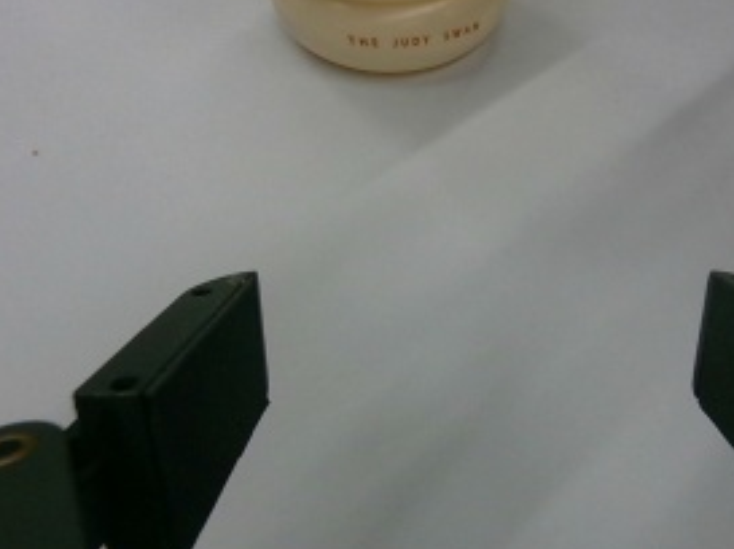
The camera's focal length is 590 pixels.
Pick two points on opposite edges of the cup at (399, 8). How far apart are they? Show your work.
Physical span ≈ 9.3 cm
Edge pixels: (275, 8), (504, 8)
Apparent span = 504 - 275 = 229 px
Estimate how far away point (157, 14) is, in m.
0.265
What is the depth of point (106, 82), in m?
0.239
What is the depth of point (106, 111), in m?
0.230
